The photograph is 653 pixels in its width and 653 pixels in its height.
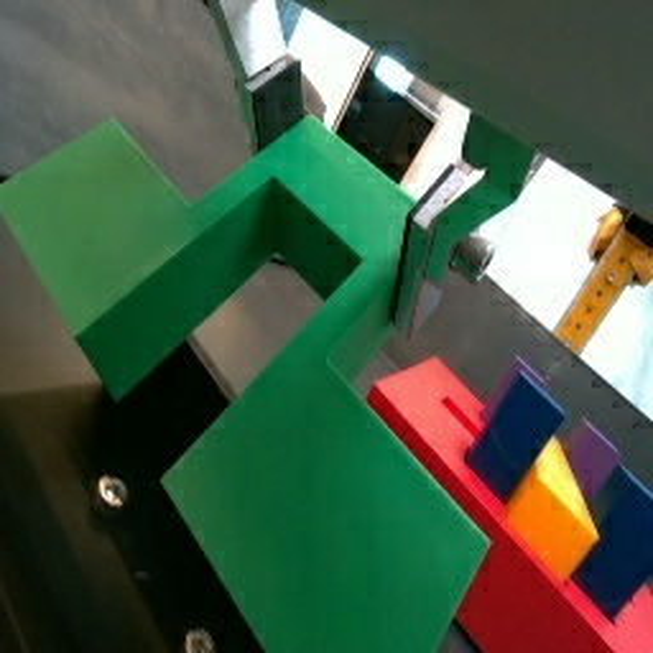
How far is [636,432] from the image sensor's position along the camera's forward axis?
0.45 m

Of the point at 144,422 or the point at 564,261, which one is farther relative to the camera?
the point at 564,261

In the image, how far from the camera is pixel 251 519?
90mm

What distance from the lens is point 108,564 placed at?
125 mm

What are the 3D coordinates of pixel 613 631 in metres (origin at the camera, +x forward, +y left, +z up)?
(0.215, -0.160, -0.125)

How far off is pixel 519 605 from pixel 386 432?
0.17 meters

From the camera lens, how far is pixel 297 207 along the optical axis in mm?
139

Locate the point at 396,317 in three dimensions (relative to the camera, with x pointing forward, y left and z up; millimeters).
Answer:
(131, -25, 2)

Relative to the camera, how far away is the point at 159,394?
16.2cm

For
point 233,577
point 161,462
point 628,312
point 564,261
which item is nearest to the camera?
point 233,577

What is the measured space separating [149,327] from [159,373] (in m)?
0.04

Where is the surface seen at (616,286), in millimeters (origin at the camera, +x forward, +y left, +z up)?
(500, -376, 37)

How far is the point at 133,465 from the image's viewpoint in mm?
158

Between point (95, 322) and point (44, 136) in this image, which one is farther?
point (44, 136)

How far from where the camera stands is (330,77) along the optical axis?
9.435ft

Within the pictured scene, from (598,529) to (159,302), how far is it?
254mm

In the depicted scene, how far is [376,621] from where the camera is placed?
82 millimetres

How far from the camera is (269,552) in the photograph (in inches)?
3.43

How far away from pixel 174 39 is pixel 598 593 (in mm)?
475

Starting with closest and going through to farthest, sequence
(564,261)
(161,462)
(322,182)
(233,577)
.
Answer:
(233,577) → (322,182) → (161,462) → (564,261)

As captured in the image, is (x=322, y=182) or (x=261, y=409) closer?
(x=261, y=409)

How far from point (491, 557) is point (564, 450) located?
7.58 inches

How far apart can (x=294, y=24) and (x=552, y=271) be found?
318.6cm
